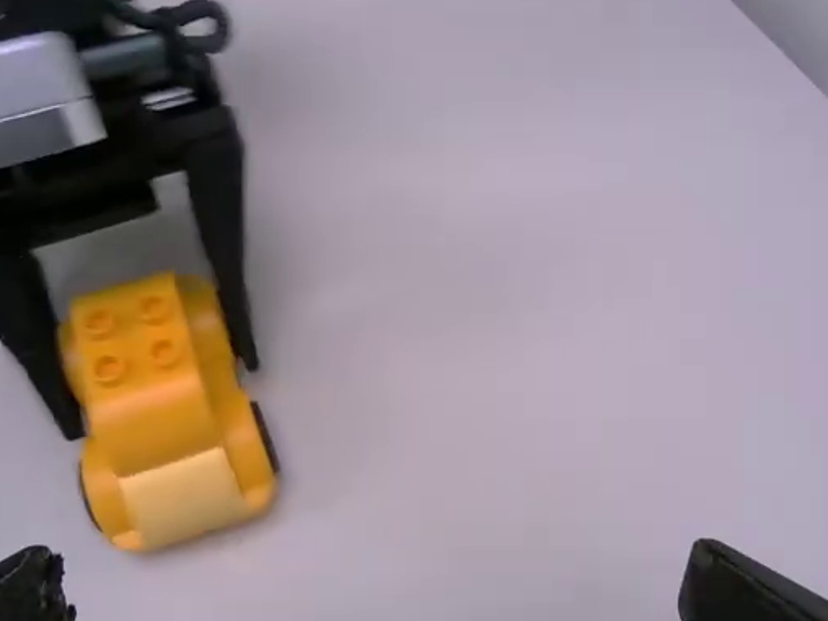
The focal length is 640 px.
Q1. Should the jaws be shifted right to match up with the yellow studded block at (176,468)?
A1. nope

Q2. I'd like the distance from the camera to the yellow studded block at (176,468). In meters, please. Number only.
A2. 0.193

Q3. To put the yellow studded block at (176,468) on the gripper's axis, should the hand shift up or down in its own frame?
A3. down

